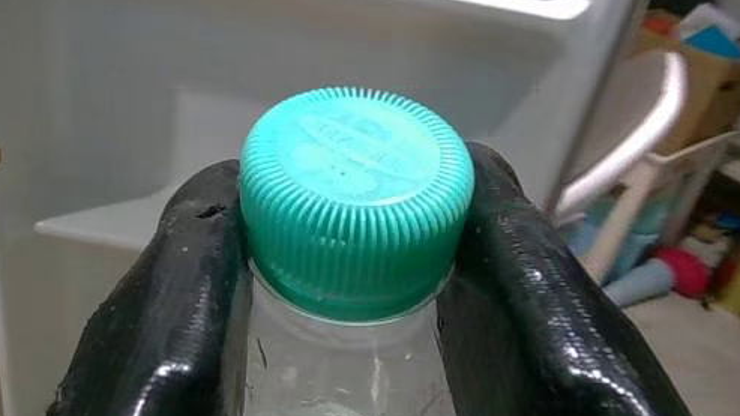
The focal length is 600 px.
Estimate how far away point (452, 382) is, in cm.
8.8
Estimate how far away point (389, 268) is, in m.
0.072
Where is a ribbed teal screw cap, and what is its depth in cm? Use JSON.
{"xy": [357, 176], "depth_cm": 7.5}
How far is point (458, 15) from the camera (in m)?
0.344
